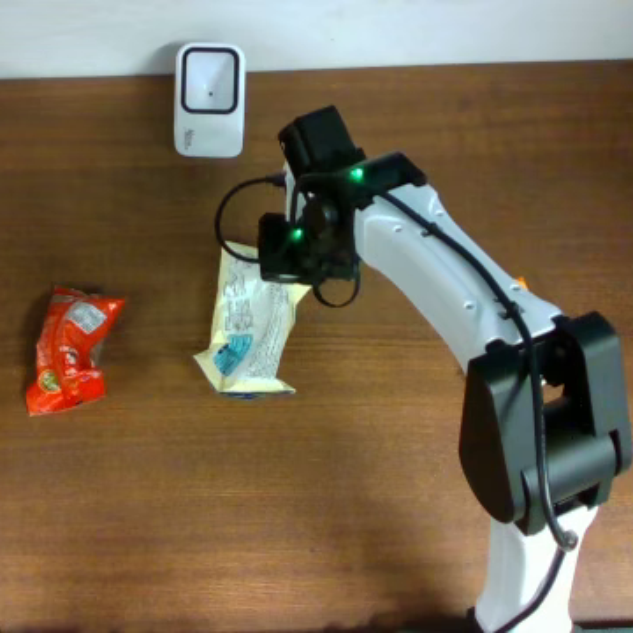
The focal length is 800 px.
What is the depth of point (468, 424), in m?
0.530
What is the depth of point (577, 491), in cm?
52.1
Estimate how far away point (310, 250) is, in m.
0.769
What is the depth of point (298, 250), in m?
0.788
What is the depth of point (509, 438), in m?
0.491
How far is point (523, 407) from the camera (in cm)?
48.8
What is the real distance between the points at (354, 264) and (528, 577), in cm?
35.5
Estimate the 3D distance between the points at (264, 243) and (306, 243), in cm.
5.3
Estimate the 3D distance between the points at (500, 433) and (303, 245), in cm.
32.9
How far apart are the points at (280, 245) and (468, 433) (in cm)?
33.0
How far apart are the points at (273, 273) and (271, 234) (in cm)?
4.1
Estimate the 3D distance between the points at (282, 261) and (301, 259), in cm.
2.3
